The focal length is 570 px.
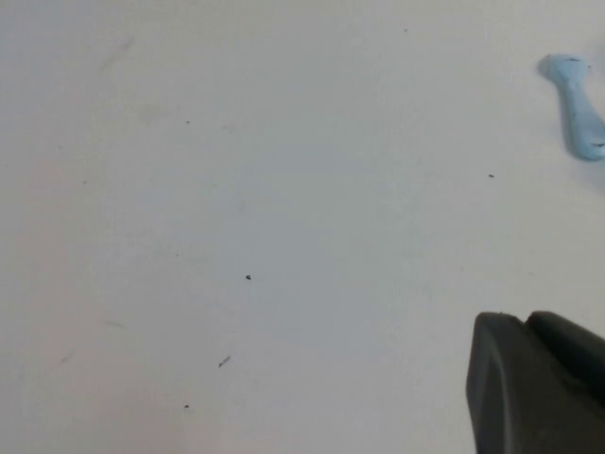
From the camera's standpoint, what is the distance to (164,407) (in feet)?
0.80

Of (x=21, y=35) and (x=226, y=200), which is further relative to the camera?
(x=21, y=35)

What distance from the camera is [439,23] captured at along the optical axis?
0.57 meters

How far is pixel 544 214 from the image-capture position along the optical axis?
0.34 m

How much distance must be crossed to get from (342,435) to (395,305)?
0.08 metres

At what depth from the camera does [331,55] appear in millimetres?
515

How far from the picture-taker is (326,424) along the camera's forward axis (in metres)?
0.24

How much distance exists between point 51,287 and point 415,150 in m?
0.24

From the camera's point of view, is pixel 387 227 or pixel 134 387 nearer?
pixel 134 387

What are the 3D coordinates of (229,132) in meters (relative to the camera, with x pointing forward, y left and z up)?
(0.414, 0.054, 0.072)

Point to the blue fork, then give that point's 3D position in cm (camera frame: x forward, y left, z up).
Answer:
(577,100), at (42.6, -20.0, 9.7)

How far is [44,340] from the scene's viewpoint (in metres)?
0.27

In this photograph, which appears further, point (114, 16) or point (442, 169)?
point (114, 16)

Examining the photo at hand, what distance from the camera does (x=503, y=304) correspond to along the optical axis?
28.5cm

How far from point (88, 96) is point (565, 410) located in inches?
17.85

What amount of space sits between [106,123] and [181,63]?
0.361 feet

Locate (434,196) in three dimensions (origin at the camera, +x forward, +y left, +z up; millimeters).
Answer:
(352, -79, 22)

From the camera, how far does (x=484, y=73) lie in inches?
19.03
